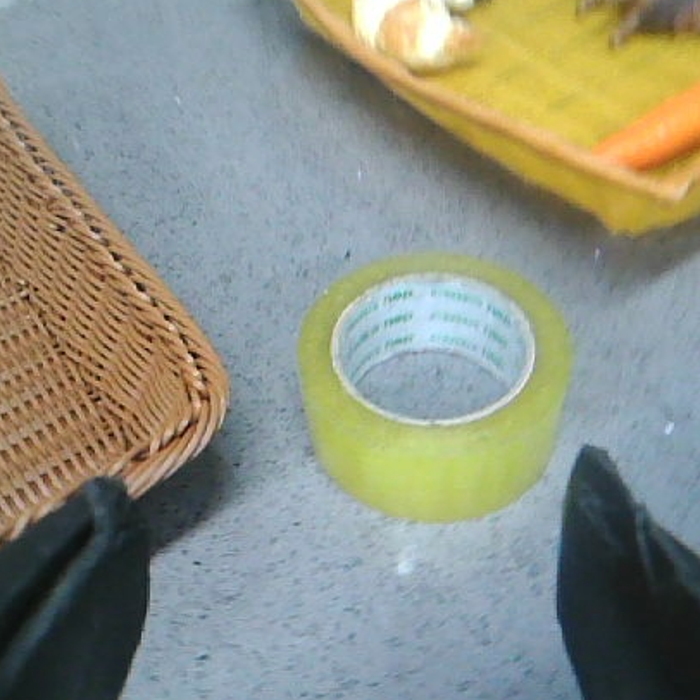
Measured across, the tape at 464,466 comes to 0.10 m.
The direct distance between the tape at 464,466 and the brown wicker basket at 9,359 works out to 0.22 m.
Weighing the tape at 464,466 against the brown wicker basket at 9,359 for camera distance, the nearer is the tape.
